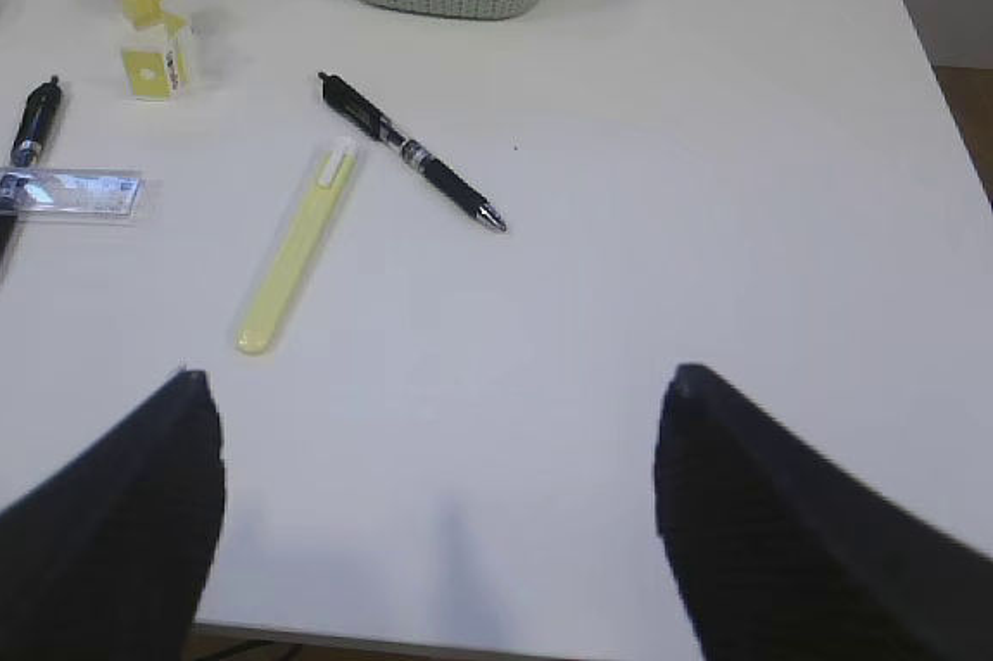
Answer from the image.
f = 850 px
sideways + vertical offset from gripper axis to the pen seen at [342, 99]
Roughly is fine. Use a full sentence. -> The alignment correction needed for the pen seen at [342, 99] in gripper coordinates is 4 cm left and 6 cm down.
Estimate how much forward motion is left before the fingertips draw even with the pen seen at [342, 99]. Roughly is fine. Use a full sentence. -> The forward offset of the pen seen at [342, 99] from the gripper's fingertips along the gripper's pointing direction is 35 cm.
